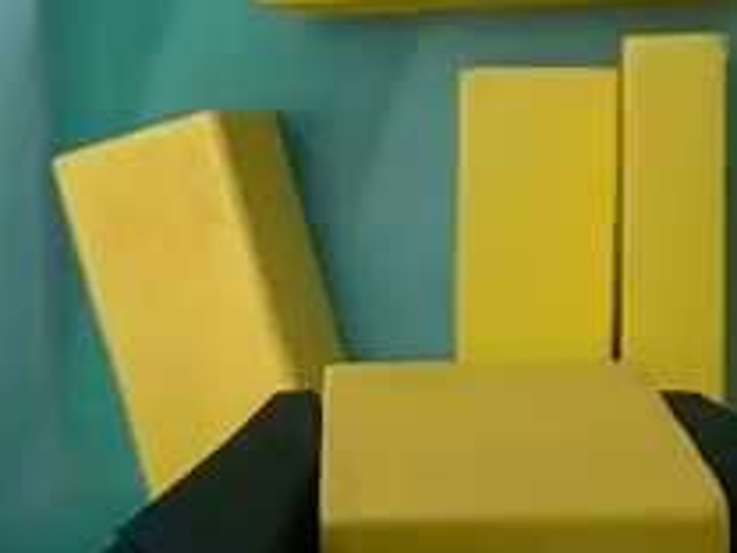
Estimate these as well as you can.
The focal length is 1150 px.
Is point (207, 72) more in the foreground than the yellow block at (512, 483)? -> no
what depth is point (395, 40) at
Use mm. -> 194
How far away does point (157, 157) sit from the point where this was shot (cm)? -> 17.2
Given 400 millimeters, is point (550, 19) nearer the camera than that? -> yes
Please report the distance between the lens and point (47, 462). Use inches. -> 8.6
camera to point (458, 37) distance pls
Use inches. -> 7.5
